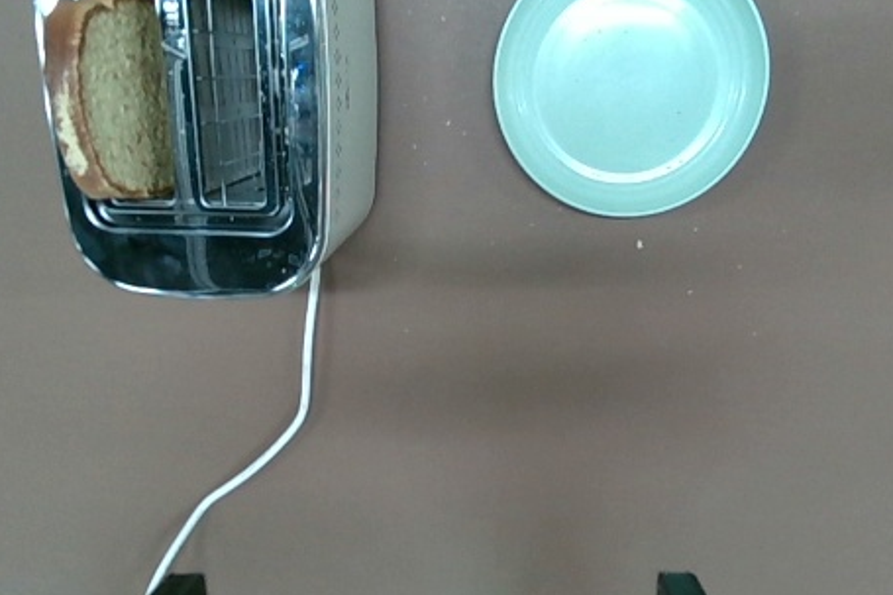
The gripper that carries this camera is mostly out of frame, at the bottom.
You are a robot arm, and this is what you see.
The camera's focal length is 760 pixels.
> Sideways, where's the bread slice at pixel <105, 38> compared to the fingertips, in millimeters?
left: 180
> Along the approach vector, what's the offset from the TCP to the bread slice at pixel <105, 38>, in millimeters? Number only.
231
